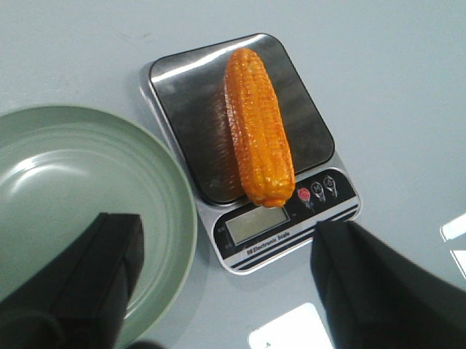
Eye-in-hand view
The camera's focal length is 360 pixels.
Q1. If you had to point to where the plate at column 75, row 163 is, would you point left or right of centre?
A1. left

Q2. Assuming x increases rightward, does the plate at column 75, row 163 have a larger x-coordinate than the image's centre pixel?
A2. no

